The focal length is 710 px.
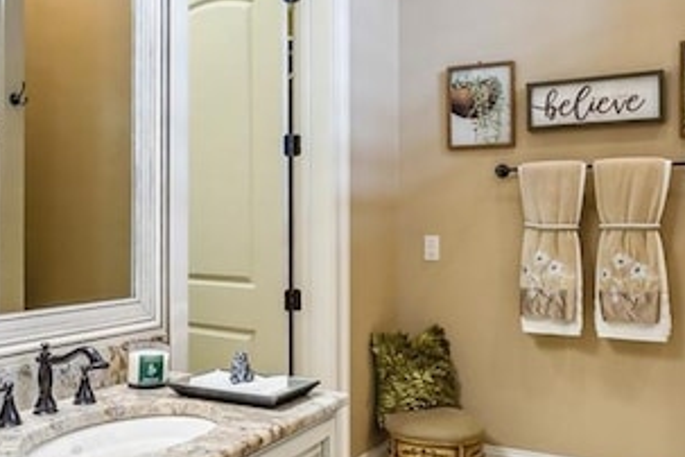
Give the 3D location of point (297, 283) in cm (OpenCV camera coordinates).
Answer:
(-19, 23, 287)

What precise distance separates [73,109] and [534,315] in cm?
203

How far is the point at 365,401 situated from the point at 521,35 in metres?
1.68

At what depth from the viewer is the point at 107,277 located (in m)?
1.74

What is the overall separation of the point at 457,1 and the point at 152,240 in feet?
6.46

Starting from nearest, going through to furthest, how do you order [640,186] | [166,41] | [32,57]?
[32,57]
[166,41]
[640,186]

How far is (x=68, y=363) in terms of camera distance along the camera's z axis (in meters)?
1.56

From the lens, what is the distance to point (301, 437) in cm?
148

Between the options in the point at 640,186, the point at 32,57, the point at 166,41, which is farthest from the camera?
the point at 640,186

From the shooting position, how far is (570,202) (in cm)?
288

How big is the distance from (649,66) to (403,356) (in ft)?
4.99

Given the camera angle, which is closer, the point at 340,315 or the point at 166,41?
the point at 166,41

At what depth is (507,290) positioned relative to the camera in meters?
3.09

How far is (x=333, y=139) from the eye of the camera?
2816 millimetres

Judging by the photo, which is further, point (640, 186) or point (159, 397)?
point (640, 186)

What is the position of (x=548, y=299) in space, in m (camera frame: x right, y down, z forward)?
(0.82, 0.29, 2.92)

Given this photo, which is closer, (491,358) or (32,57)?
(32,57)

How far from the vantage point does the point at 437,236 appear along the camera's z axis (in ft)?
10.6

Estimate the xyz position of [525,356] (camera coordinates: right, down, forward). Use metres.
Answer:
(0.77, 0.54, 3.07)

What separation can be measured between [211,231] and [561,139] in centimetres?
151

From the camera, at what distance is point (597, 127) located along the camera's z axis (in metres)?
2.92

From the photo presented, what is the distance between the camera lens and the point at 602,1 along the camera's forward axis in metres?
2.94

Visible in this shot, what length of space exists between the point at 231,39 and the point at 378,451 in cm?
187
